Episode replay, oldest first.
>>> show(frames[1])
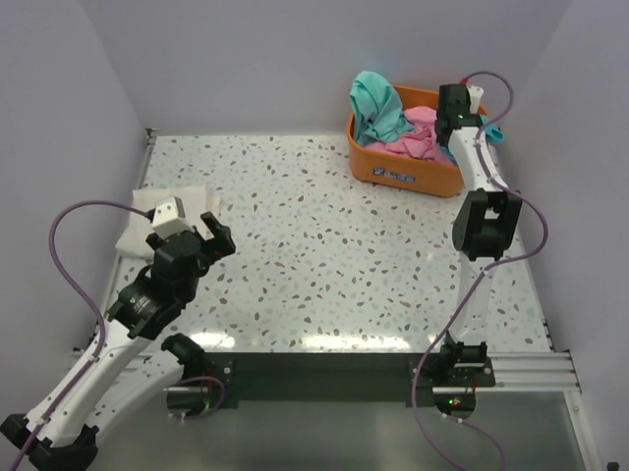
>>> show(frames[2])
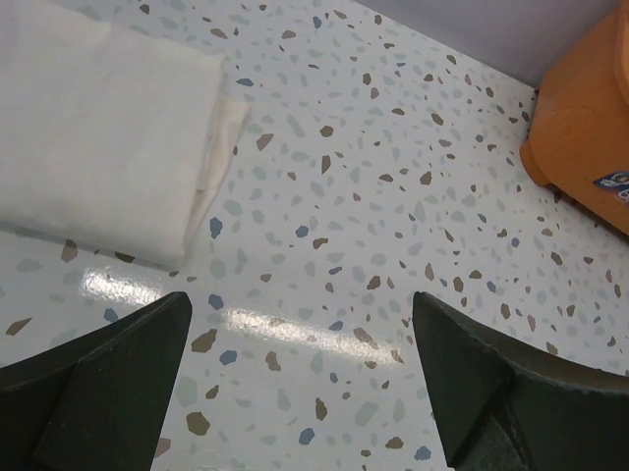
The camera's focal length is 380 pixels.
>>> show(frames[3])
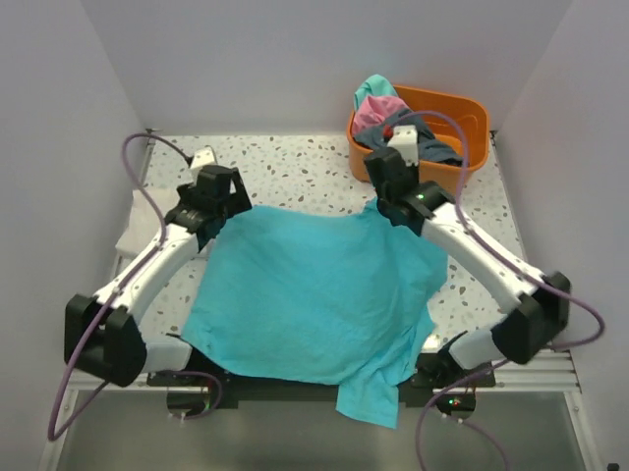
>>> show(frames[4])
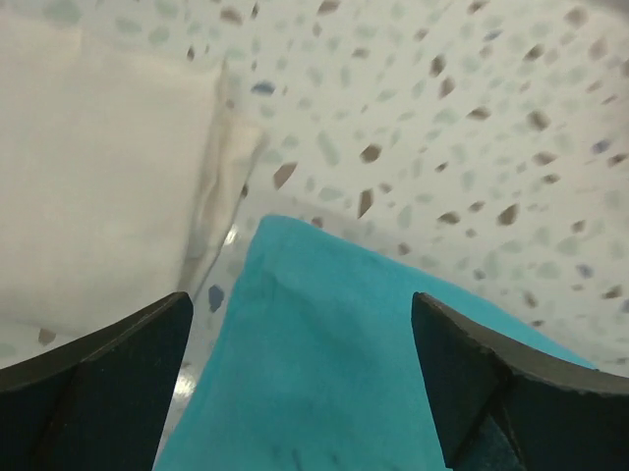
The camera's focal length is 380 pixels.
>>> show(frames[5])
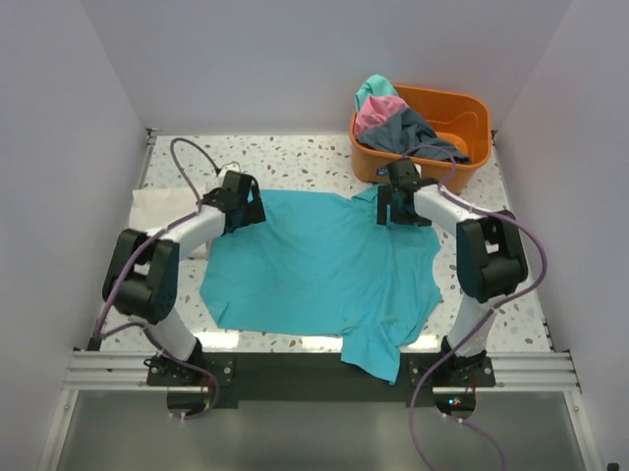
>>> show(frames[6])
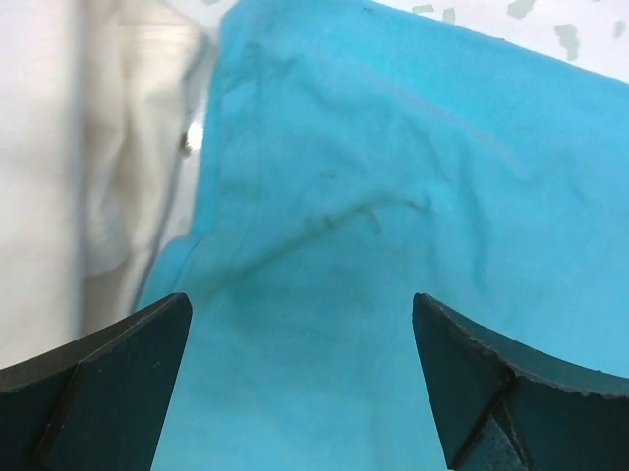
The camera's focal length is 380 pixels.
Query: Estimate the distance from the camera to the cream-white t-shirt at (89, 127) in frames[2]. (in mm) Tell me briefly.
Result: 327 millimeters from the camera.
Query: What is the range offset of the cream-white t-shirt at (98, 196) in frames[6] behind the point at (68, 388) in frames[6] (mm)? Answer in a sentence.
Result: The cream-white t-shirt at (98, 196) in frames[6] is farther by 82 millimeters.
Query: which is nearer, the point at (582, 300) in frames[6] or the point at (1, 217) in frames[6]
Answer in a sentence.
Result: The nearer one is the point at (1, 217) in frames[6].
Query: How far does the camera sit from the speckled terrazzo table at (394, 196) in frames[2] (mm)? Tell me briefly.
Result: Estimated at 459 millimeters.
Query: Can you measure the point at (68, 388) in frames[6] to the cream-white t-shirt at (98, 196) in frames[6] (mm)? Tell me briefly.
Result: 104 millimeters
